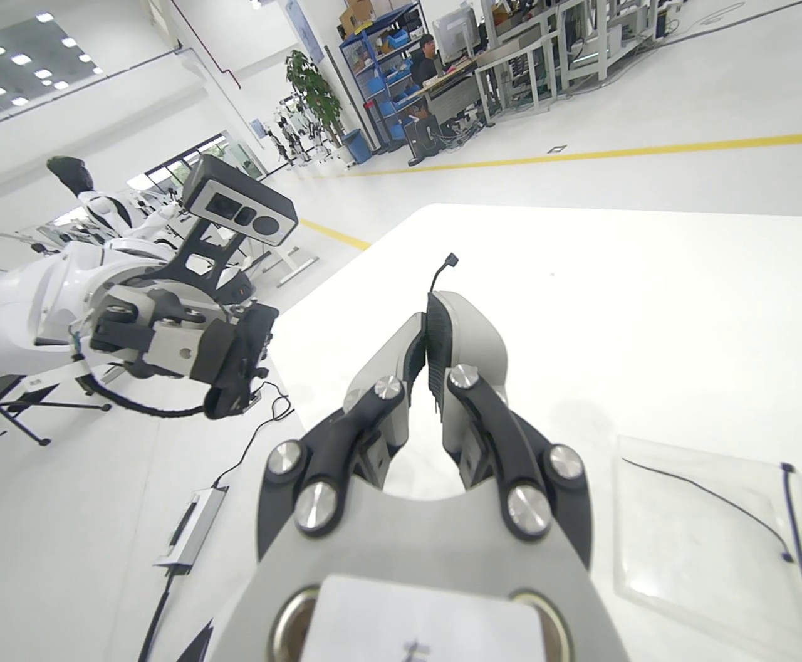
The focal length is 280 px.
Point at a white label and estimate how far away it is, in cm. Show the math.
Location: (360, 619)
Edge pixels: (312, 618), (539, 618)
Apparent size = 539 - 312 = 227 px
Actual size ≈ 3.6 cm
Depth = focal length * actual size / apparent size = 280 * 3.6 / 227 = 4.4 cm
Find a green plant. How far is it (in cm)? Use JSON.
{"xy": [304, 76], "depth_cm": 442.4}
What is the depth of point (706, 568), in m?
0.181
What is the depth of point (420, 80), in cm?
377.0
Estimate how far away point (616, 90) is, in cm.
278.0
